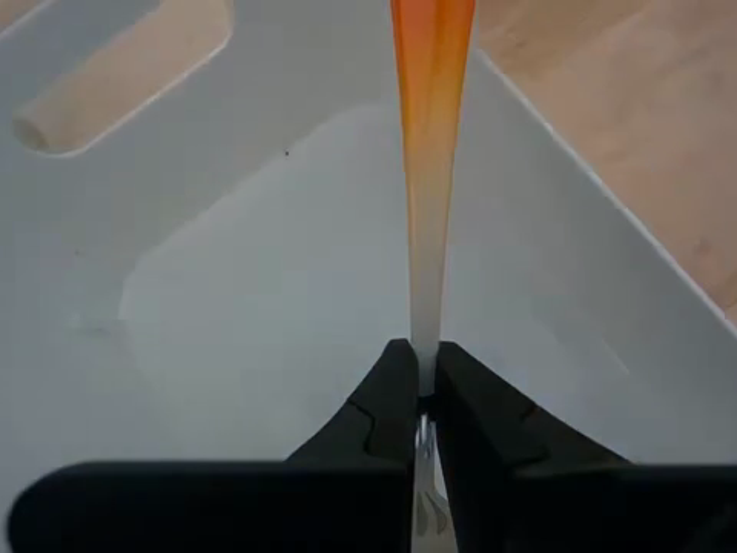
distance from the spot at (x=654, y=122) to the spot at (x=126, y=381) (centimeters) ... 18.6
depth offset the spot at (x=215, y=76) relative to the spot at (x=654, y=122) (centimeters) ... 3.6
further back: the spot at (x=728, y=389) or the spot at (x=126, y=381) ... spot at (x=126, y=381)
